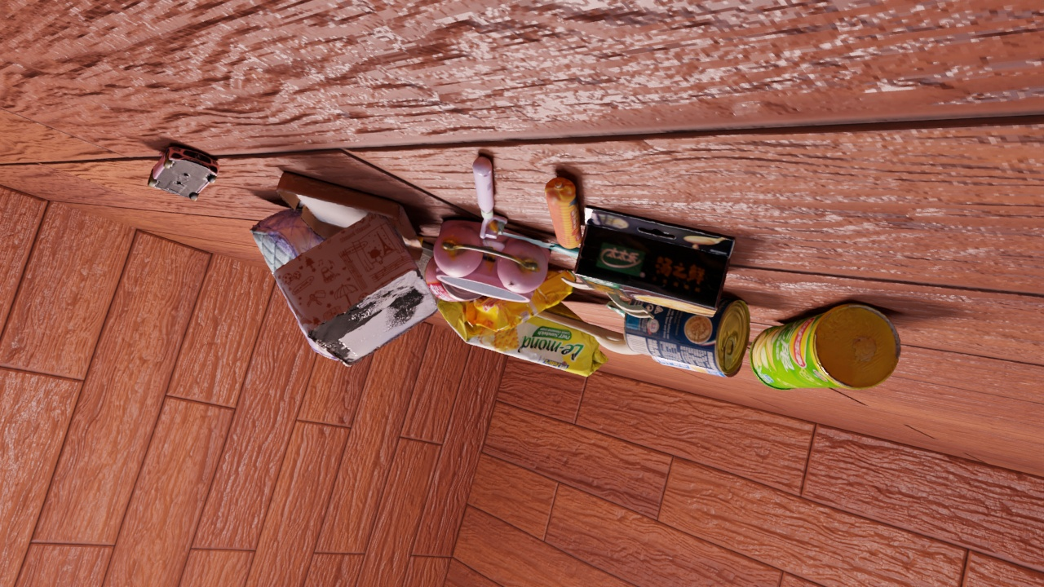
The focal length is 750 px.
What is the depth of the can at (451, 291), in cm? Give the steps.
Edges: (429, 258), (479, 298)
Actual size parallel to the image plane ≈ 7.6 cm
Size in pixels = √((479 - 429)² + (298 - 258)²) = 64 px
Distance = focal length × actual size / size in pixels = 750 × 7.6 / 64 = 89.1 cm
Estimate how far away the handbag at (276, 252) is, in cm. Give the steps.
Edges: (263, 220), (334, 359)
Actual size parallel to the image plane ≈ 20.5 cm
Size in pixels = √((334 - 263)² + (359 - 220)²) = 156 px
Distance = focal length × actual size / size in pixels = 750 × 20.5 / 156 = 98.6 cm
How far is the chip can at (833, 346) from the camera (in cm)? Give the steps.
Edges: (749, 349), (901, 349)
Actual size parallel to the image plane ≈ 14.6 cm
Size in pixels = 901 - 749 = 152 px
Distance = focal length × actual size / size in pixels = 750 × 14.6 / 152 = 72.0 cm
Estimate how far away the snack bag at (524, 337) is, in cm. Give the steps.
Edges: (440, 313), (607, 358)
Actual size parallel to the image plane ≈ 24.5 cm
Size in pixels = √((607 - 440)² + (358 - 313)²) = 173 px
Distance = focal length × actual size / size in pixels = 750 × 24.5 / 173 = 106.2 cm
